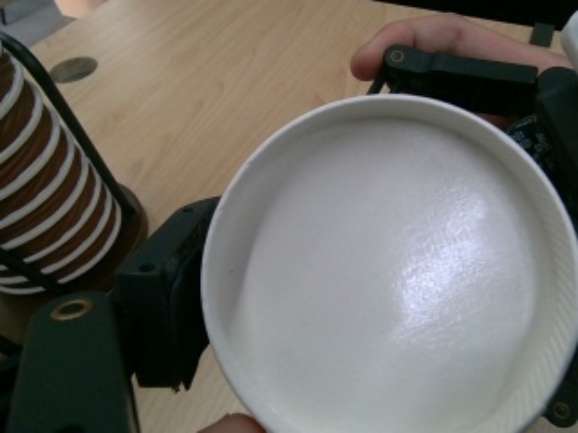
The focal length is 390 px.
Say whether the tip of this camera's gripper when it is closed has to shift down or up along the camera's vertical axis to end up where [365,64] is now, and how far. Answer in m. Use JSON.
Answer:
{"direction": "up", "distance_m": 0.060}

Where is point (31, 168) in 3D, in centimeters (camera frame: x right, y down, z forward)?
(-12.0, -2.2, 19.4)

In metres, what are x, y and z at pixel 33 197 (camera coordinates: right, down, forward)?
(-0.123, -0.009, 0.200)

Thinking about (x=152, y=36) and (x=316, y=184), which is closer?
(x=316, y=184)

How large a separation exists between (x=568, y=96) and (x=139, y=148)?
31.2 centimetres

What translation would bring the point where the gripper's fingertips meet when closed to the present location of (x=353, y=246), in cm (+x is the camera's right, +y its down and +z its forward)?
(-0.7, 0.4, -2.9)

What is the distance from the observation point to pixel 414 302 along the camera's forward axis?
0.08 meters

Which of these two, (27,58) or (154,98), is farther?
(154,98)

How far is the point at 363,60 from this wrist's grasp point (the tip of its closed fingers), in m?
0.07

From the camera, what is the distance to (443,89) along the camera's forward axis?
133 millimetres

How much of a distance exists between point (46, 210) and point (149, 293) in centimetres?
16.7

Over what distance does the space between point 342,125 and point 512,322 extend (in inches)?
2.02

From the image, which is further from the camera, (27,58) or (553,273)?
(27,58)

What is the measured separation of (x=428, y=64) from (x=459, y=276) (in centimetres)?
8.7

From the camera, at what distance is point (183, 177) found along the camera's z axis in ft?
1.02

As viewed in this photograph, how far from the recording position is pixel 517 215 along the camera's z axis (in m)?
0.07

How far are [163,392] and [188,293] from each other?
0.16m

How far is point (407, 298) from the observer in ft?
0.25

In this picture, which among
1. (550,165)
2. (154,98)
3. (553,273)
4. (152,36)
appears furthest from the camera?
(152,36)

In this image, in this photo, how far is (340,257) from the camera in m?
0.08

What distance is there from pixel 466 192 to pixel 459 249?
0.040 ft

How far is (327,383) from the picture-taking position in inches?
2.96

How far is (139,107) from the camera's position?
1.233 ft

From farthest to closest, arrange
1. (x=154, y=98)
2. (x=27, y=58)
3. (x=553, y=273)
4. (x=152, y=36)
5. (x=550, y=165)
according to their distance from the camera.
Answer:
(x=152, y=36)
(x=154, y=98)
(x=27, y=58)
(x=550, y=165)
(x=553, y=273)

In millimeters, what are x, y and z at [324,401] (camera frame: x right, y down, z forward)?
(7, 35, 74)

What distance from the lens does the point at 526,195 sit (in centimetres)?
7.3

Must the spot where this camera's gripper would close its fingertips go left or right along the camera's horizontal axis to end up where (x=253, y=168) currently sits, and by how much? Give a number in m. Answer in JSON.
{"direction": "left", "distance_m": 0.027}
